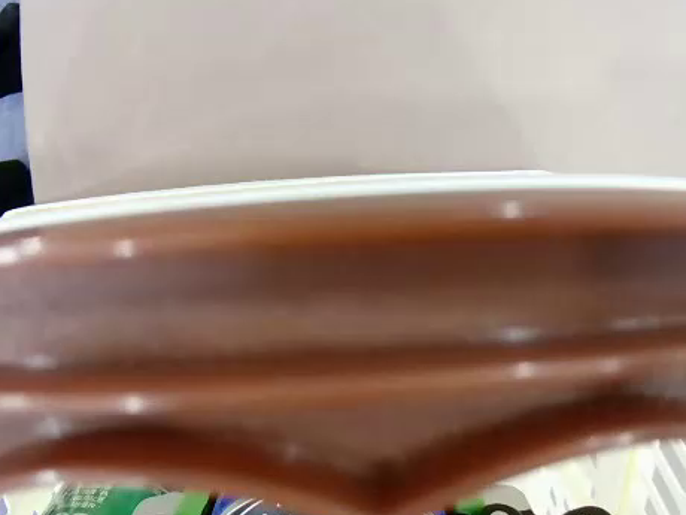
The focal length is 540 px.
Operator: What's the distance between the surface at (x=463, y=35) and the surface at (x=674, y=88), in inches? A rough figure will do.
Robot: around 4 in
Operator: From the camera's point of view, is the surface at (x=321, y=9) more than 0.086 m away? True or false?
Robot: true
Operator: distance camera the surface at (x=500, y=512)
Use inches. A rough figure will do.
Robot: around 4 in
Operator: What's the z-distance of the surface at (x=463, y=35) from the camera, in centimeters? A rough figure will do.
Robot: around 21 cm
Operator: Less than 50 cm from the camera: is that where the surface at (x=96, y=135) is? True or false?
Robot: true
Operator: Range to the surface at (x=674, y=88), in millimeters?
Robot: around 218 mm
